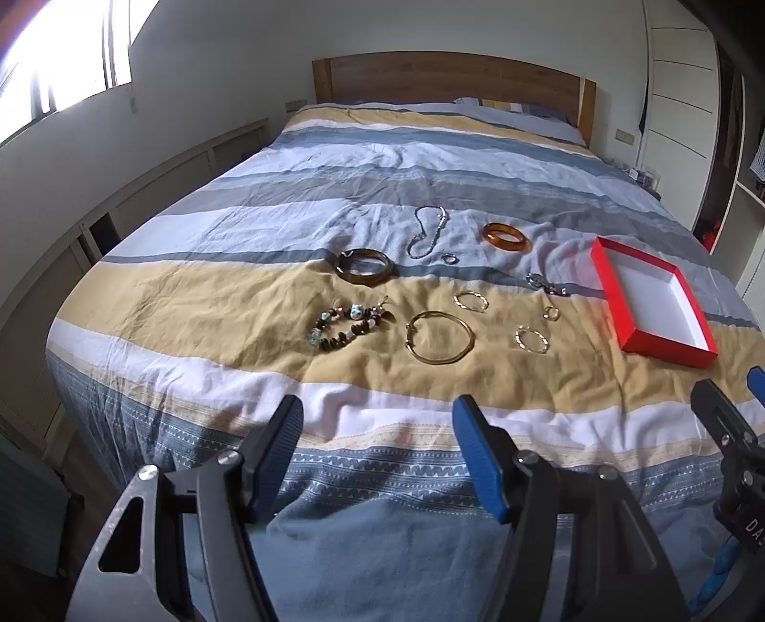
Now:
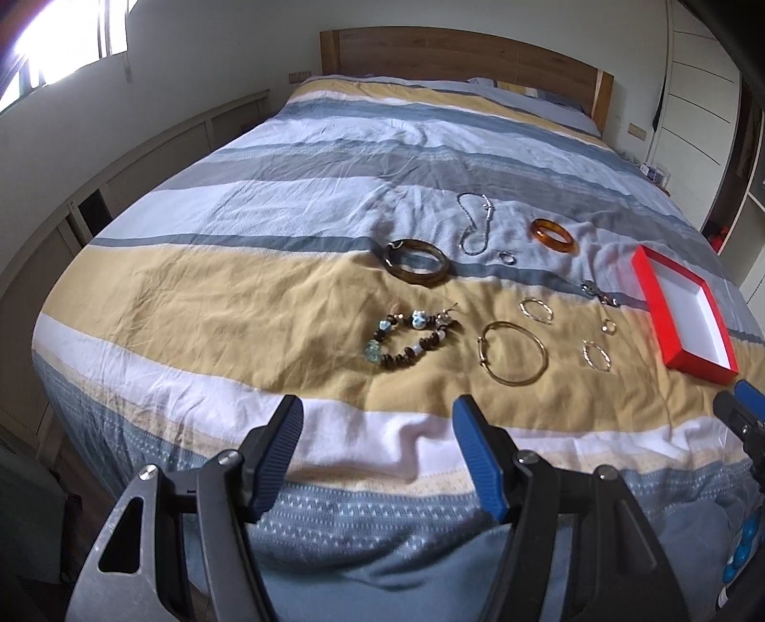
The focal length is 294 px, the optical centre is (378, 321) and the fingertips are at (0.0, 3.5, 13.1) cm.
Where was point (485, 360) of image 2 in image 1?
[410, 342]
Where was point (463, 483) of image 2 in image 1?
[365, 442]
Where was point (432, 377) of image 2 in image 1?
[356, 355]
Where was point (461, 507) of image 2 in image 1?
[355, 459]
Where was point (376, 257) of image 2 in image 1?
[328, 264]
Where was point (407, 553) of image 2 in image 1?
[307, 496]
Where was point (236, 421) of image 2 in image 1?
[202, 388]
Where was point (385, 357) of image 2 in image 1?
[321, 341]
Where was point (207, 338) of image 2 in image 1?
[191, 331]
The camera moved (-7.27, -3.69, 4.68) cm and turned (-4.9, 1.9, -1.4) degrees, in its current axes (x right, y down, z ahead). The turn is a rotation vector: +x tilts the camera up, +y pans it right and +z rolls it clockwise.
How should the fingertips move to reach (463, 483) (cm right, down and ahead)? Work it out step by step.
Match in image 1: (365, 442)
Lens distortion: too large to triangulate
Estimated depth ~ 17.0 cm
Right of the camera ~ 5.7 cm
Down from the camera ~ 10.8 cm
From the fingertips = (right, down, depth) - fingertips = (5.7, 10.8, 17.0) - (0.0, 3.5, 13.1) = (5.7, 7.3, 3.9) cm
Between the fingers? no
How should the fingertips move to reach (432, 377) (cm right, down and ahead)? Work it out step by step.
Match in image 1: (356, 355)
Lens distortion: small
Without the rotation = (356, 355) rotated by (4.9, -1.9, 1.4) degrees = (346, 329)
Disparity in x = 346 - 432 = -86 px
Pixels from centre = 346 - 378 = -32 px
Depth = (focal length * move right - pixels from centre * move ahead) / disparity = (294 * (-7.27) - (-32) * 4.68) / (-86) = (-2137.38 - (-149.76)) / (-86) = -1987.62 / (-86) = 23.1 cm
Right of the camera ~ 4.4 cm
Down from the camera ~ 4.5 cm
From the fingertips = (right, down, depth) - fingertips = (4.4, 4.5, 23.1) - (0.0, 3.5, 13.1) = (4.4, 1.0, 10.0) cm
Between the fingers? no
